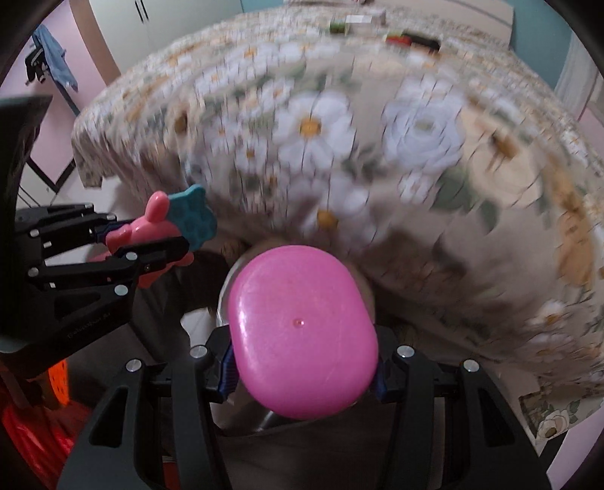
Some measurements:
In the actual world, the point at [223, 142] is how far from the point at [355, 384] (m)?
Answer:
0.236 m
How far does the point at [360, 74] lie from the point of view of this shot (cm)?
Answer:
16.2 cm
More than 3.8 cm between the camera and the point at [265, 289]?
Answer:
Yes
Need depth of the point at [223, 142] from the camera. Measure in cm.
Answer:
21.0 cm
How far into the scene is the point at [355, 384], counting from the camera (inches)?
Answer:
2.4 in
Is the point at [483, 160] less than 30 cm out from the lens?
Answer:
Yes
